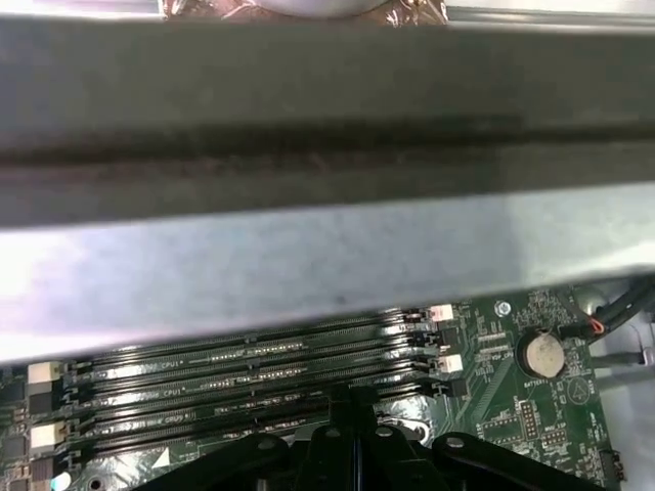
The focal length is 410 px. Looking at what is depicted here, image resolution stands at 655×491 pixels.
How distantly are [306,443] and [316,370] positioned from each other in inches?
2.18

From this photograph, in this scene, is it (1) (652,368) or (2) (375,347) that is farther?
(1) (652,368)

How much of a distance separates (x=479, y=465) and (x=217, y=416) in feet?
0.326

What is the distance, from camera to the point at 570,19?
0.262 metres

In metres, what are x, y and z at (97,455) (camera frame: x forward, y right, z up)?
(0.146, -0.083, -0.075)

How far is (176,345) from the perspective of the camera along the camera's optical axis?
15.8 centimetres

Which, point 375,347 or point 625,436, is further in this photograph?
point 625,436

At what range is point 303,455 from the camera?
108 mm

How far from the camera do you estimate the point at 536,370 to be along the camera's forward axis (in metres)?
0.183

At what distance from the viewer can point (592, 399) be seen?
0.193 m

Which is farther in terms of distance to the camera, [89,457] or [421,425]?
[421,425]

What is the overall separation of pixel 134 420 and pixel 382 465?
0.340ft

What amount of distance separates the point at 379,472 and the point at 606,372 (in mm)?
184

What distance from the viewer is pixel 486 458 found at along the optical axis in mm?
101

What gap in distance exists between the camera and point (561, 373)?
19.0cm

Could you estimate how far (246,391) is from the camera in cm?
16.1

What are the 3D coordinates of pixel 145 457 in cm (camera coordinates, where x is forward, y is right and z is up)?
(15.0, -6.7, -7.8)

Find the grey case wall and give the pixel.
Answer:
(307, 256)
